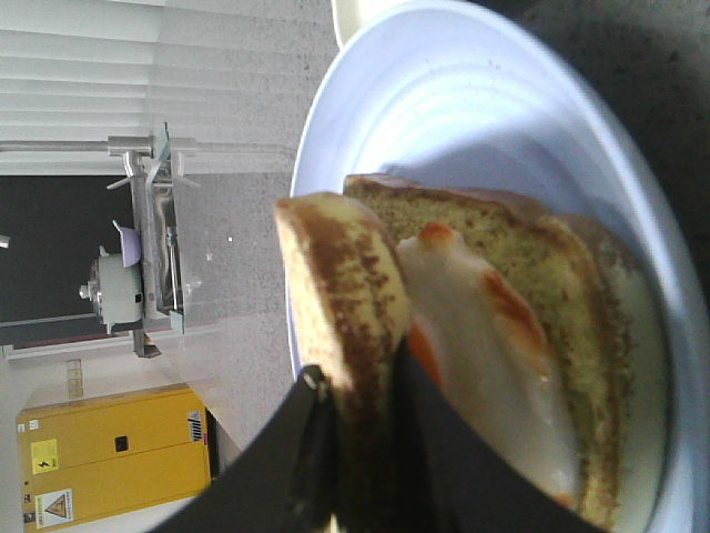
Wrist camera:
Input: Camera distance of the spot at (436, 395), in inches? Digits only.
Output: 3.7
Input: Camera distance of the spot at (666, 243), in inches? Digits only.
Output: 4.3
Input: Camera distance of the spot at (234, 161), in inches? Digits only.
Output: 20.3
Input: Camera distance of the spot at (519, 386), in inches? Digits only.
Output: 5.0
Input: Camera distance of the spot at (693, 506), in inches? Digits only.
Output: 4.3
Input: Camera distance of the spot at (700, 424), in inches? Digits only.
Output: 4.1
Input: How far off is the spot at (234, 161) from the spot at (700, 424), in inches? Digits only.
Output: 18.3
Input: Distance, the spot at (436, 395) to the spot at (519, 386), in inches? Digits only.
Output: 1.6
